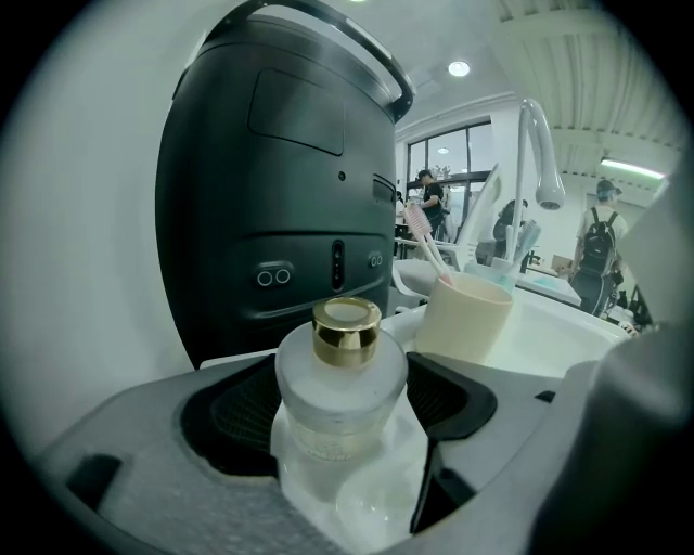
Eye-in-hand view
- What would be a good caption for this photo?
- A wrist camera's fisheye view of a gold-capped bottle beside a bathroom sink, with a large dark machine behind it.
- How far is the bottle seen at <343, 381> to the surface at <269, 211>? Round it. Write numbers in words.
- twenty-one centimetres
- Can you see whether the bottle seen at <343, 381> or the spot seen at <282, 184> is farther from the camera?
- the spot seen at <282, 184>
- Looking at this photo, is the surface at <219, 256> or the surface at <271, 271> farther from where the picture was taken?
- the surface at <271, 271>
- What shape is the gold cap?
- Short cylinder
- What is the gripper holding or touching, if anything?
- The gripper's dark pads are on either side of a frosted bottle with a gold cap, and it appears to be holding it.
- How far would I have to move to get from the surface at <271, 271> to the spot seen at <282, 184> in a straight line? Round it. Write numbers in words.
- twelve centimetres
